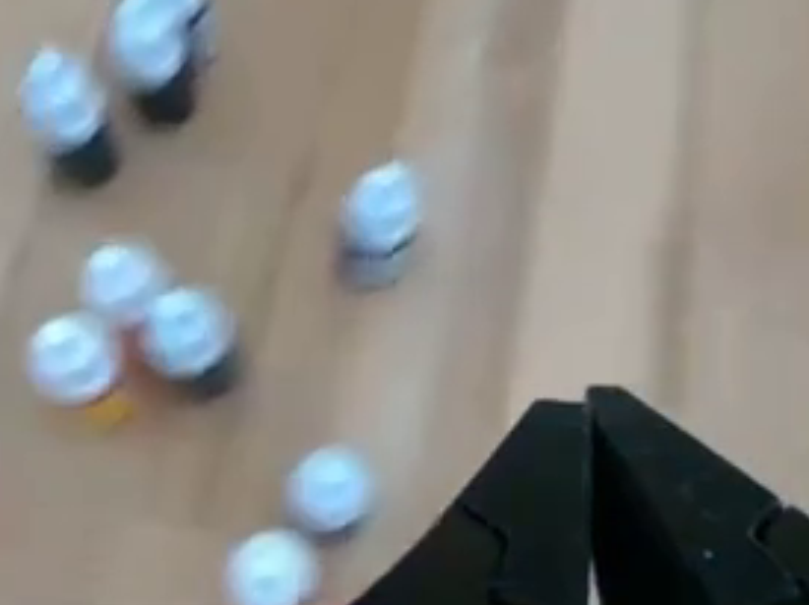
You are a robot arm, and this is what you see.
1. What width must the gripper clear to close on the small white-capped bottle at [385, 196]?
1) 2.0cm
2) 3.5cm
1
